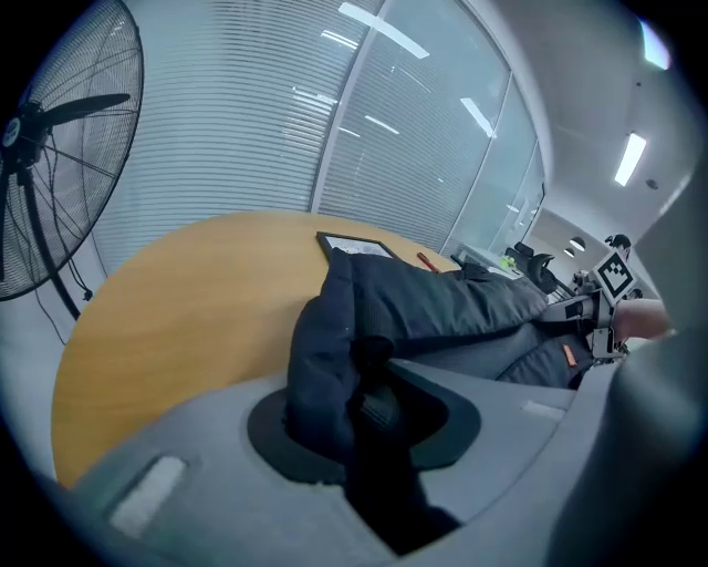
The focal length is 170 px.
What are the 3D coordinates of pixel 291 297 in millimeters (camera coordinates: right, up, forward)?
(-85, -23, 209)

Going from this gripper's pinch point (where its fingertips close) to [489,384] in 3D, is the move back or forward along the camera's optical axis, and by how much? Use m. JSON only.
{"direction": "back", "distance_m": 0.053}

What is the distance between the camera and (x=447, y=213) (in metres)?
1.088

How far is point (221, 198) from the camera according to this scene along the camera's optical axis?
0.494 meters

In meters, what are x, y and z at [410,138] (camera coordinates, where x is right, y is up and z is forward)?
(0.270, 0.700, 0.661)

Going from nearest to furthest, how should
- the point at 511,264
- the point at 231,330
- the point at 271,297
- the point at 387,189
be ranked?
the point at 231,330
the point at 271,297
the point at 387,189
the point at 511,264

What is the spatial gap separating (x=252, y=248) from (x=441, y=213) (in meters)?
1.195

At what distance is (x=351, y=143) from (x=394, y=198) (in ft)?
1.205

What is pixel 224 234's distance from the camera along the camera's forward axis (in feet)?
0.954

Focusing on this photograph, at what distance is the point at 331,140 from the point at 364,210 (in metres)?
0.366

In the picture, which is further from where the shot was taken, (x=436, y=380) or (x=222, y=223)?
(x=222, y=223)

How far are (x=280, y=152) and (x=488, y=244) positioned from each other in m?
2.287

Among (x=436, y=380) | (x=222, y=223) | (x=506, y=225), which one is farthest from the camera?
(x=506, y=225)

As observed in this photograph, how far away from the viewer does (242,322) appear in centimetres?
15.3

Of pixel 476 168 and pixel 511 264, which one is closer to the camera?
pixel 476 168

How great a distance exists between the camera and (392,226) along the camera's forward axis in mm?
951

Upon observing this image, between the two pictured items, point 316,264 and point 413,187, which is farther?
point 413,187

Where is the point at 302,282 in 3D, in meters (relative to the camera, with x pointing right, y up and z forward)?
(-0.080, -0.005, 0.240)

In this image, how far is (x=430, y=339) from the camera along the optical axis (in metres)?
0.113

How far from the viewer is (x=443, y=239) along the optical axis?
4.113 feet

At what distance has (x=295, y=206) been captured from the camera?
0.653 m

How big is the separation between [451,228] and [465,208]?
19.8 centimetres

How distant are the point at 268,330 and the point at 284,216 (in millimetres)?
436

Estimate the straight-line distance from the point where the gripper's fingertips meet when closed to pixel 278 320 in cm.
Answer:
11.3

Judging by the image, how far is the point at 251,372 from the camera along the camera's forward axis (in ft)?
0.382

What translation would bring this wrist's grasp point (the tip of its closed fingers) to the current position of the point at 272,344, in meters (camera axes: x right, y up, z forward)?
(-0.089, -0.010, 0.036)

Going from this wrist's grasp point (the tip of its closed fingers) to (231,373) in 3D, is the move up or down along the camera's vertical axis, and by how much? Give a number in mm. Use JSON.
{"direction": "down", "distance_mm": 25}
